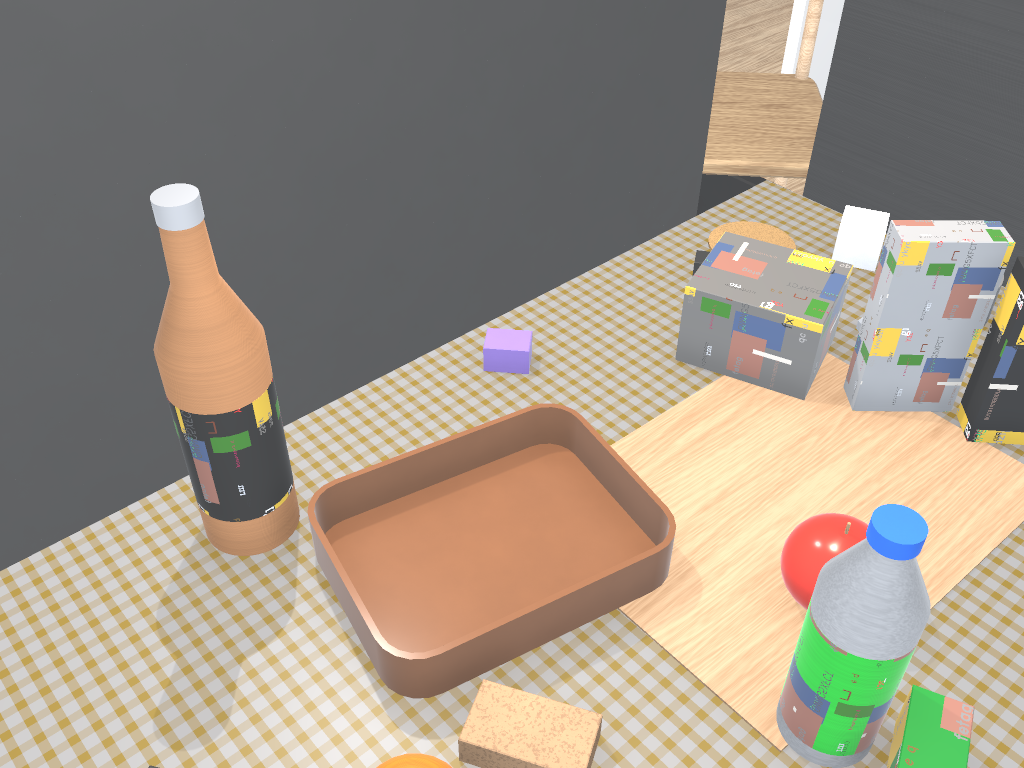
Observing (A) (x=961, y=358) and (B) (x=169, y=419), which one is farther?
(B) (x=169, y=419)

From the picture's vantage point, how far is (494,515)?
2.666 ft

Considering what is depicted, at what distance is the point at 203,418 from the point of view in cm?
69.1

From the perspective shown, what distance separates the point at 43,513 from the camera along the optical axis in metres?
0.91

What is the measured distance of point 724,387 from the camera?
3.097 feet

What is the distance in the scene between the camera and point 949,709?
24.85 inches

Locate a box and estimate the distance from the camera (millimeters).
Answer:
(926, 313), 846 millimeters

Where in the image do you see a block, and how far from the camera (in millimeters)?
[861, 237], 1085 millimeters

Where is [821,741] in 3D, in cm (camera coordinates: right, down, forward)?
(19.8, 22.9, 63.3)

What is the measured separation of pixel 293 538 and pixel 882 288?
53.7 cm

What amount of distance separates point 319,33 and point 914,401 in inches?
24.68

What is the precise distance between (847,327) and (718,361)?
0.17 metres

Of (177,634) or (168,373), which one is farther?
(177,634)

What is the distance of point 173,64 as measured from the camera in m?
0.78

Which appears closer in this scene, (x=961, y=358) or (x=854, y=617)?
(x=854, y=617)

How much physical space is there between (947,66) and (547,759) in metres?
0.93

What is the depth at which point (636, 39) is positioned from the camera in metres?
1.13

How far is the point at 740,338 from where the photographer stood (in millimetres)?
923

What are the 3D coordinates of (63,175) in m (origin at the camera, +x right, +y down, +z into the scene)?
(-0.348, -0.162, 0.766)
